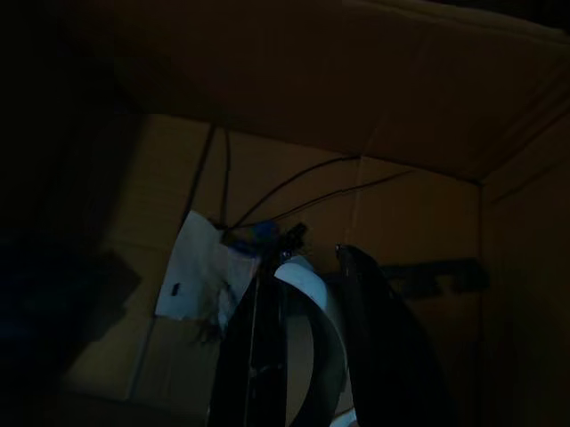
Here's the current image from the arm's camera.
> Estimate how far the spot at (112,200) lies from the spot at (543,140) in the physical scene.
roughly 34.4 cm
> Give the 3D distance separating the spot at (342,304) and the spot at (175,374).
roughly 23.0 cm
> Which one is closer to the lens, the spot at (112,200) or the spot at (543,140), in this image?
the spot at (543,140)
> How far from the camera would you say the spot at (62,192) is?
roughly 31.3 cm
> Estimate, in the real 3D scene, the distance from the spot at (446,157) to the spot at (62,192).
roughly 33.3 cm
